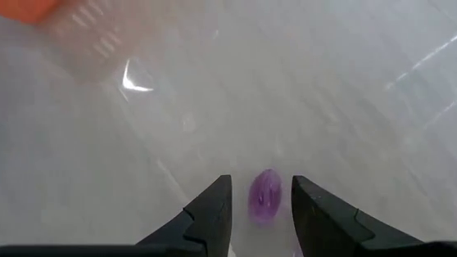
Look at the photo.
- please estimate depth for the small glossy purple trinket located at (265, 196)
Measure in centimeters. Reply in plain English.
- The camera is separated from the small glossy purple trinket located at (265, 196) by 12.8cm.
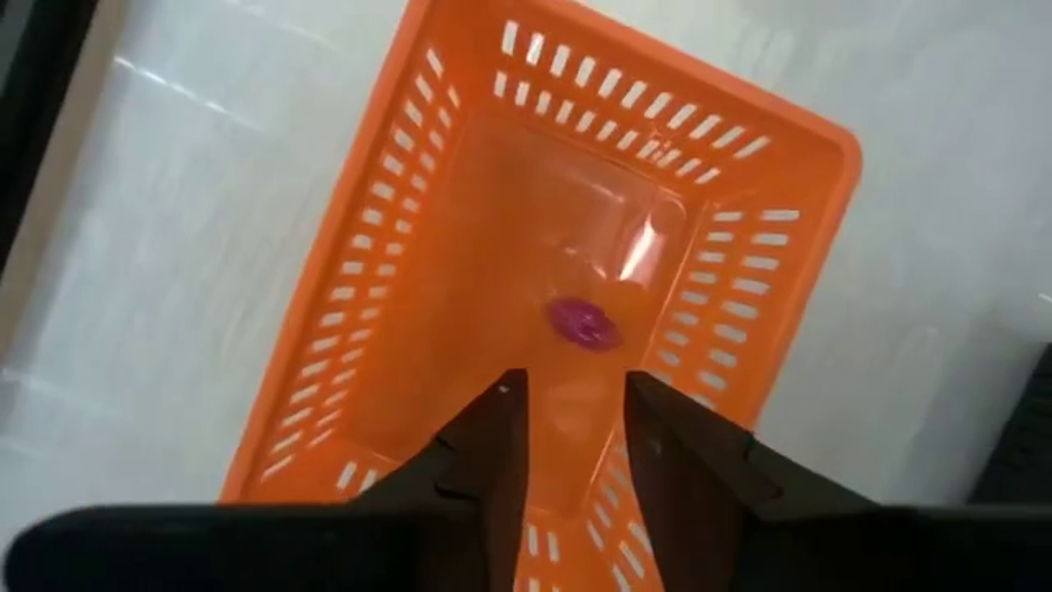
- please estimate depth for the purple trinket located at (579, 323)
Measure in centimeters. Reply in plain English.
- The camera is separated from the purple trinket located at (579, 323) by 18.2cm.
